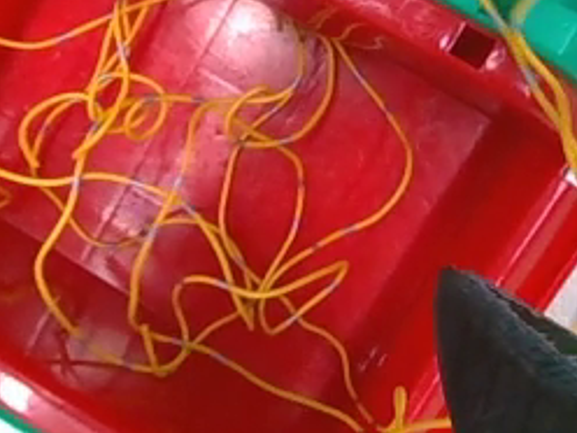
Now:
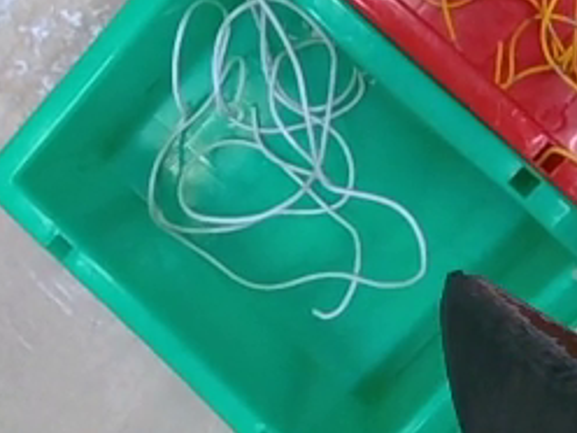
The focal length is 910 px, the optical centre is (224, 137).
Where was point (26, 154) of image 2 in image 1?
out of view
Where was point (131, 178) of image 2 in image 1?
out of view
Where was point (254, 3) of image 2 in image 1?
out of view
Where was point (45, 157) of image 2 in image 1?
out of view
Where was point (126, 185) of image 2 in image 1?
out of view
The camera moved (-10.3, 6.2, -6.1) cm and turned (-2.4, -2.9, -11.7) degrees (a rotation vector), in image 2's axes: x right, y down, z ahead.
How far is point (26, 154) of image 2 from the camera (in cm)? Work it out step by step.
Same point in image 1: out of view, so can't triangulate
Depth ≈ 28.3 cm
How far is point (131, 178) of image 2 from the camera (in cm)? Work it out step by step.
Same point in image 1: out of view, so can't triangulate
Depth ≈ 35.3 cm
